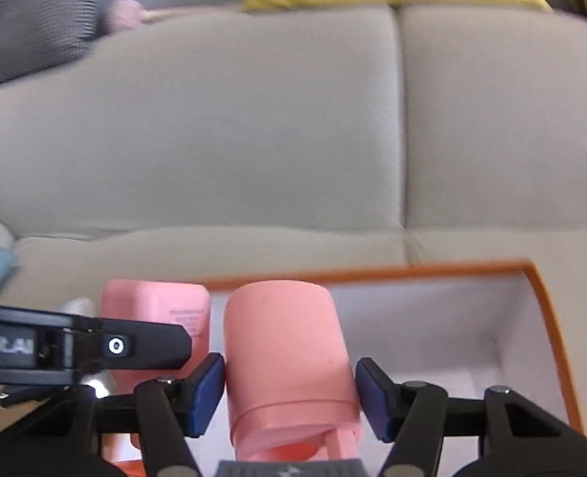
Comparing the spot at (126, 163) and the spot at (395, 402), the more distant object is the spot at (126, 163).
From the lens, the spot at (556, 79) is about 335 mm away.
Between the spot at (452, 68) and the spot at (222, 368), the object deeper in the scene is the spot at (452, 68).
